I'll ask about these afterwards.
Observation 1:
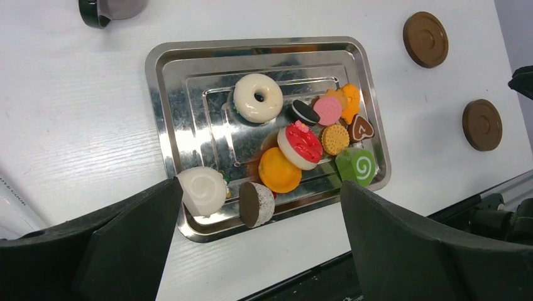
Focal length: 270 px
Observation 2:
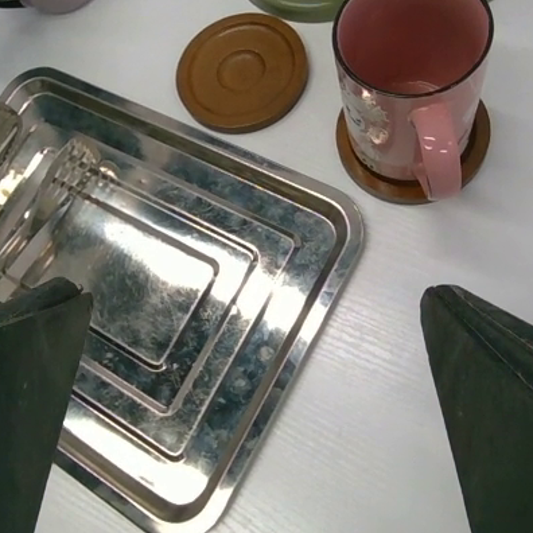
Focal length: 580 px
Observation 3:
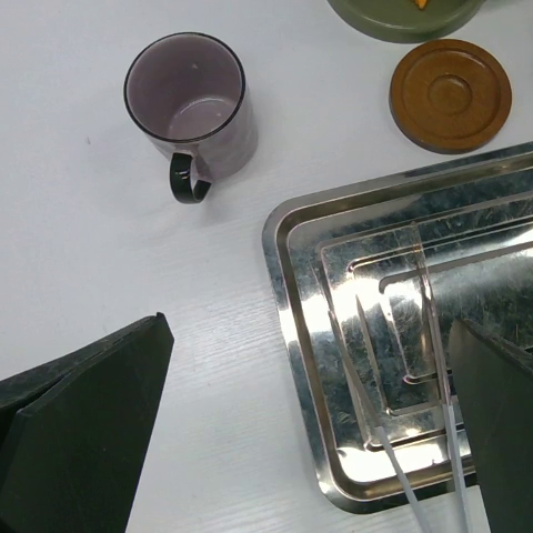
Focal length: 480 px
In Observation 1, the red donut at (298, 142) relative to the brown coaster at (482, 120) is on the left.
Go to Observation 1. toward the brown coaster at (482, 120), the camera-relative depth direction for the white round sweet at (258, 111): farther
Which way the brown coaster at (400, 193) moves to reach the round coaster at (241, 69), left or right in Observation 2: left.
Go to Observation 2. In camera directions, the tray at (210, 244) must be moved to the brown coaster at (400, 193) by 135 millimetres to the right, 37 millimetres up and 25 millimetres back.
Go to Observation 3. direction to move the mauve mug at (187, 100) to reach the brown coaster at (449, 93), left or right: right
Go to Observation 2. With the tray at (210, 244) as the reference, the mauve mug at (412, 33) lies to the right in the picture.
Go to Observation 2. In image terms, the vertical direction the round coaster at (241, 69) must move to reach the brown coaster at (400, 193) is down.
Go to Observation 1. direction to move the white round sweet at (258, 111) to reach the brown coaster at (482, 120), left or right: right
